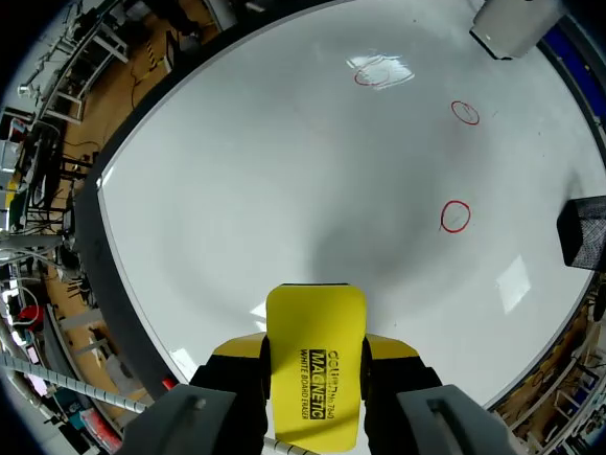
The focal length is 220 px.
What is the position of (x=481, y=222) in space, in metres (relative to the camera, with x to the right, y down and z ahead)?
(0.164, -0.008, 0.155)

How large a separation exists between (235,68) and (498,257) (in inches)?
13.68

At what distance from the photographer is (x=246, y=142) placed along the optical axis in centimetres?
19.2

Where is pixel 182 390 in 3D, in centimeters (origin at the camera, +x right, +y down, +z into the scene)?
(-4.1, 5.2, 4.9)

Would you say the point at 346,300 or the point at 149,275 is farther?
the point at 149,275

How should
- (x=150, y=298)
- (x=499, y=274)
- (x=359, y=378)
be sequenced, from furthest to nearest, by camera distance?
(x=150, y=298)
(x=499, y=274)
(x=359, y=378)

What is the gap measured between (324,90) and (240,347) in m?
0.21

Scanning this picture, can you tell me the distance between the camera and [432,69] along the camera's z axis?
165 millimetres

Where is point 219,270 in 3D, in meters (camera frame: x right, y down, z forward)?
(-0.077, 0.039, 0.191)

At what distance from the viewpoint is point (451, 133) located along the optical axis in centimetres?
16.2

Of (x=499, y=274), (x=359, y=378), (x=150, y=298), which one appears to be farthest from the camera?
(x=150, y=298)

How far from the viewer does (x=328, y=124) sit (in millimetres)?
180

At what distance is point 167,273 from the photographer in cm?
20.2

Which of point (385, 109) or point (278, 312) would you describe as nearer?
point (278, 312)

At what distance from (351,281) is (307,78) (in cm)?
19.7

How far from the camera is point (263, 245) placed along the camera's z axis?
0.18m

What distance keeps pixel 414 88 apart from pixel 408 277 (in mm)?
185

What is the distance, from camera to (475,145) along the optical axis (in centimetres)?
15.7

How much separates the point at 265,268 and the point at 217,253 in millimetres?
49

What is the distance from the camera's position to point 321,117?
0.595 feet

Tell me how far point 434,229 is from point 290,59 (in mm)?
226

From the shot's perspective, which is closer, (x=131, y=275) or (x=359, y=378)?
(x=359, y=378)

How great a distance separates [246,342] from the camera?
0.09 m
